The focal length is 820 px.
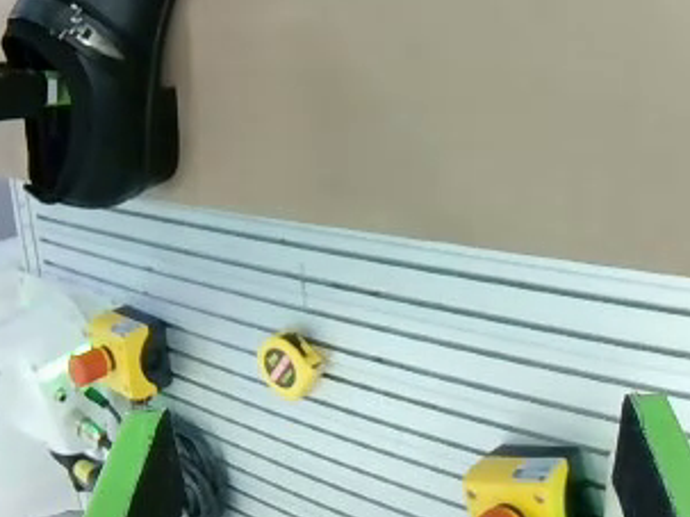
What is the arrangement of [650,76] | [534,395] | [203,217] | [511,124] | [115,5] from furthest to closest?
[203,217] > [534,395] > [115,5] > [511,124] > [650,76]

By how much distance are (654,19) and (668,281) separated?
224 mm

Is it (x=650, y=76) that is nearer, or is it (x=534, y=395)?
(x=650, y=76)

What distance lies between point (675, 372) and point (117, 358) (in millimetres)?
576

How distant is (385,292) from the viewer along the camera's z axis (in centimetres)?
67.0

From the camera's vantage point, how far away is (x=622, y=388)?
0.552m

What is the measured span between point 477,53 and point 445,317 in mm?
283

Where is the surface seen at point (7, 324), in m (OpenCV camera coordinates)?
(-0.408, 0.085, 0.947)

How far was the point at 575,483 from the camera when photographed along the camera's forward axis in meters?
0.597

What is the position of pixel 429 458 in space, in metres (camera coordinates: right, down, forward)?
(0.071, 0.173, 0.694)

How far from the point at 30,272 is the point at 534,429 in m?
0.731

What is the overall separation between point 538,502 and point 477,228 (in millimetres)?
239

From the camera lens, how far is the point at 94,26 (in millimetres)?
488

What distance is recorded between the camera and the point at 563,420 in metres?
0.592

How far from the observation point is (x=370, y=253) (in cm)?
66.9

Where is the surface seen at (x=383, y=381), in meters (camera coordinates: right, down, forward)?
(0.033, 0.106, 0.702)

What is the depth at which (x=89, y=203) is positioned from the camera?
1.738 ft

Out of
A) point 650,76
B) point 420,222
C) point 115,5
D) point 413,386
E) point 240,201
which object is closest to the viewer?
point 650,76

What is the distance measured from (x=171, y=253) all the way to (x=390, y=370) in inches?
11.07

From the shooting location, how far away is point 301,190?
0.502 metres

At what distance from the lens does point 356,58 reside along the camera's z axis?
1.461ft

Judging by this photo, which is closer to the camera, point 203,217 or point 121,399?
point 203,217

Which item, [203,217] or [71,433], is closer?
[203,217]
